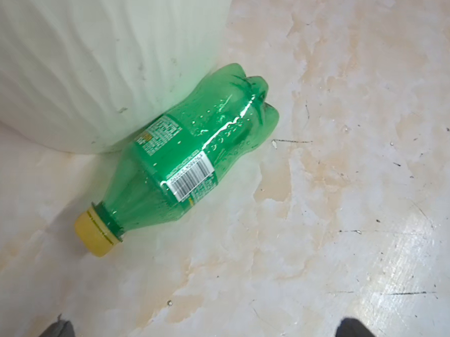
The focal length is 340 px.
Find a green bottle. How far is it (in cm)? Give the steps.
Pixel: (184, 152)
Edges: (84, 243), (265, 81)
Apparent size = sqrt((265 - 84)^2 + (243 - 81)^2) = 243 px
Actual size ≈ 15.8 cm
Distance = focal length * actual size / apparent size = 340 * 15.8 / 243 = 22.1 cm
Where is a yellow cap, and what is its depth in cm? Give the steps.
Pixel: (93, 231)
Edges: (80, 214), (109, 250)
Apparent size = sqrt((109 - 80)^2 + (250 - 214)^2) = 46 px
Actual size ≈ 2.8 cm
Distance = focal length * actual size / apparent size = 340 * 2.8 / 46 = 20.7 cm
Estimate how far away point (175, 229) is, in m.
0.260
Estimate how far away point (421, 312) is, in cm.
24.8
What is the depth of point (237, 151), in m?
0.238
